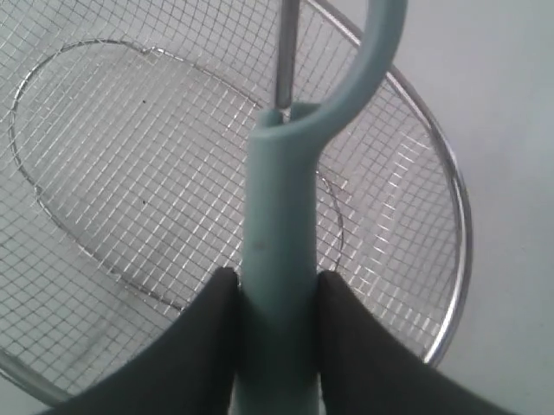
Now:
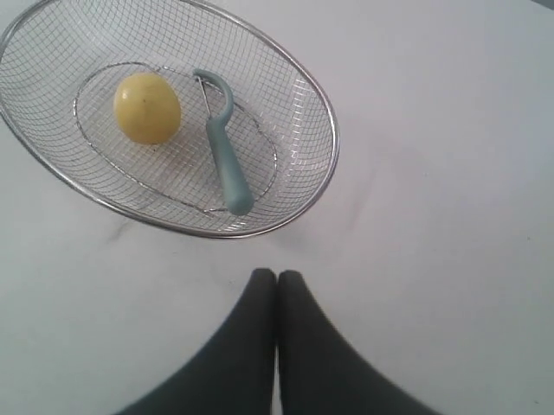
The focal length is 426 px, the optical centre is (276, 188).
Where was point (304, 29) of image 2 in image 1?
out of view
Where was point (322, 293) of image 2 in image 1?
out of view
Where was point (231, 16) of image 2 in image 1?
out of view
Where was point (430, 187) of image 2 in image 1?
out of view
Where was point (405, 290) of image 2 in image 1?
out of view
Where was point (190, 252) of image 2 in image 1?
hidden
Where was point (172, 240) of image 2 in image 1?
hidden
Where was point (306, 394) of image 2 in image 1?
on the gripper
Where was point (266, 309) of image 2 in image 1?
on the gripper
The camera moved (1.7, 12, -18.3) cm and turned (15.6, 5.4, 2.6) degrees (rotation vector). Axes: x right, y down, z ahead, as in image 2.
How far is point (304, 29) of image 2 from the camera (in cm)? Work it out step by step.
In image 1: out of view, so can't triangulate
Estimated depth ≈ 50.4 cm
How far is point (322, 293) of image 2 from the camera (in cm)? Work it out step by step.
In image 1: out of view, so can't triangulate
Estimated depth ≈ 37.7 cm
